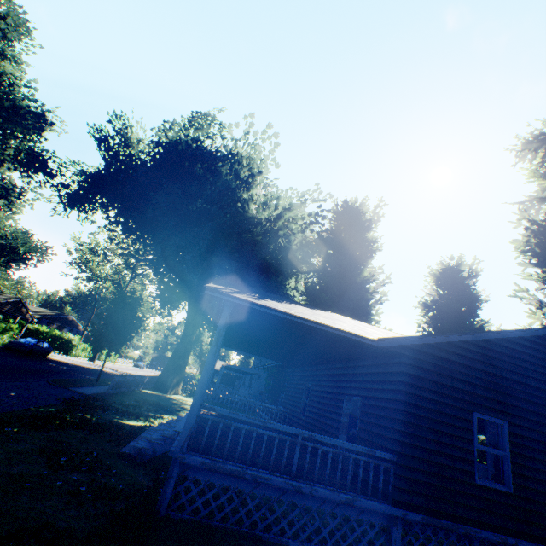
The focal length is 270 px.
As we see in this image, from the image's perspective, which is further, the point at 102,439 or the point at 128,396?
the point at 128,396

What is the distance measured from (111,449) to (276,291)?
20.0 meters

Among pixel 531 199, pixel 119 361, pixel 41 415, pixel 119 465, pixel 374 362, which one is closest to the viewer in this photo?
pixel 119 465

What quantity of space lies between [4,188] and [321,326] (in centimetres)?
3543

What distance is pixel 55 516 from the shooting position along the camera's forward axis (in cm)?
443

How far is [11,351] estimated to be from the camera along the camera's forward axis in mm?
25797

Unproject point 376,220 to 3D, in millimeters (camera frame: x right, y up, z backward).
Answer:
(9368, 4742, -24672)

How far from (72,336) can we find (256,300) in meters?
49.8

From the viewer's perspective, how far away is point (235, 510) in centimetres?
640

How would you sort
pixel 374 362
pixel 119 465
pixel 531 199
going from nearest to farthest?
pixel 119 465
pixel 374 362
pixel 531 199

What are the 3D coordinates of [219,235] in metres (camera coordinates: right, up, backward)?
(-5.41, 3.77, -27.70)

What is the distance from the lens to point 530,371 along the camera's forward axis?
8.04m

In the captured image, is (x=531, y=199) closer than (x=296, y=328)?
No

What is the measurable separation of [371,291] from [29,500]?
2082 centimetres

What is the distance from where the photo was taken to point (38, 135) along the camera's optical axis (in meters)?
24.8

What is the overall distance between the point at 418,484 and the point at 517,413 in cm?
366

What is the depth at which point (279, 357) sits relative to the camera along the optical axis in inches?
587

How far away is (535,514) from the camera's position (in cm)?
664

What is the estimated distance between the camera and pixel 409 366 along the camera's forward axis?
24.1 ft

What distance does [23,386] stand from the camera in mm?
12859

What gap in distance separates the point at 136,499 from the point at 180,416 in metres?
6.46

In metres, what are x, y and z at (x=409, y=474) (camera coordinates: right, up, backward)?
(3.19, -4.72, -6.39)

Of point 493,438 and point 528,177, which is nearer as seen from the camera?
point 493,438
